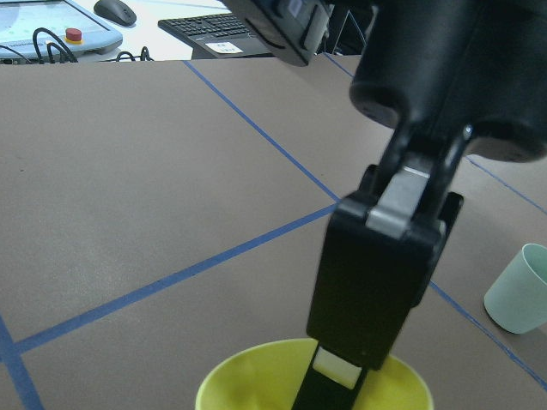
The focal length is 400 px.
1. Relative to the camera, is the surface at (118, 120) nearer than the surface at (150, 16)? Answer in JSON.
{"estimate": true}
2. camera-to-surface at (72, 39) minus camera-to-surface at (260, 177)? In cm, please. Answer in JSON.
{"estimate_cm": 23.4}
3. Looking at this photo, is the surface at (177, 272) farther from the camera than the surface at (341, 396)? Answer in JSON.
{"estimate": true}
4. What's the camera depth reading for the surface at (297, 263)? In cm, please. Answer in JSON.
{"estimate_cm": 43.1}
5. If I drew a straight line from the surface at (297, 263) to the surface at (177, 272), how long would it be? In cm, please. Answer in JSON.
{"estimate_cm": 13.0}
